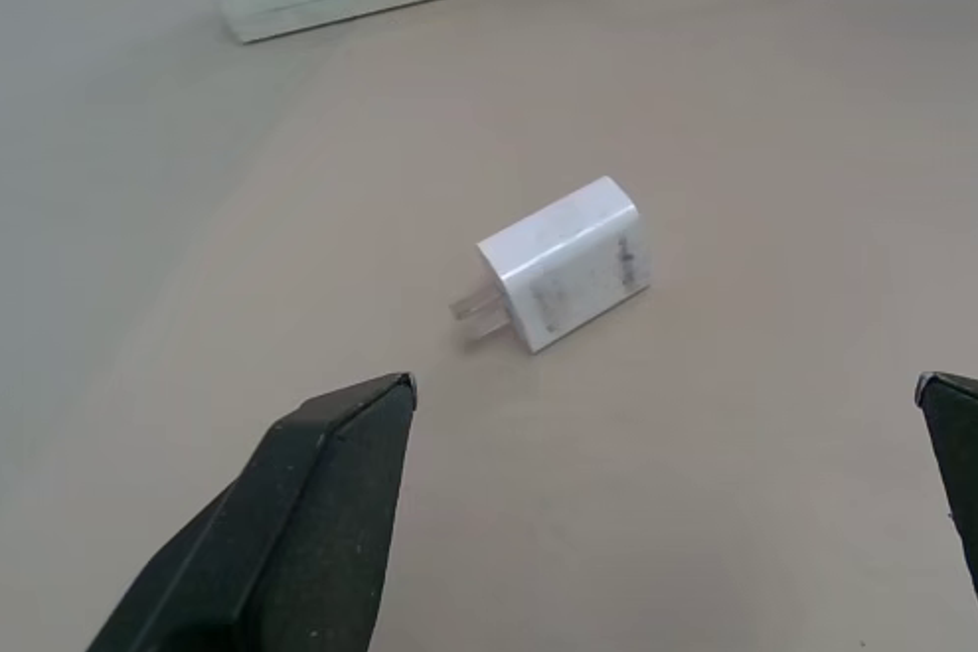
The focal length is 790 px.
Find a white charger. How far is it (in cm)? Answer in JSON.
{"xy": [562, 265], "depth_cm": 21.6}
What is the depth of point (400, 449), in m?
0.096
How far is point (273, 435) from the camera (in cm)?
7.3
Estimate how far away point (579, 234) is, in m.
0.215
